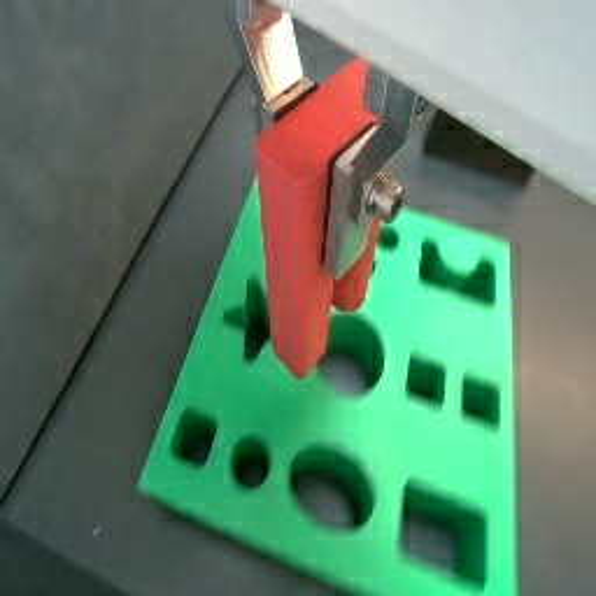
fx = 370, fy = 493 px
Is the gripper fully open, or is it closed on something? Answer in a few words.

Closed on an object

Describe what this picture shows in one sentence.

A metal gripper holds a red piece above a green board with holes of various shapes, resting on a dark surface.

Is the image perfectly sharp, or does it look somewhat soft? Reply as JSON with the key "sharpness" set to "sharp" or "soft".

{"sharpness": "soft"}

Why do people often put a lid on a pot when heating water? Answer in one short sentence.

A lid traps heat so the water boils faster.

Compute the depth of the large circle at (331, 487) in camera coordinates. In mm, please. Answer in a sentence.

It's roughly 275 mm from the lens.

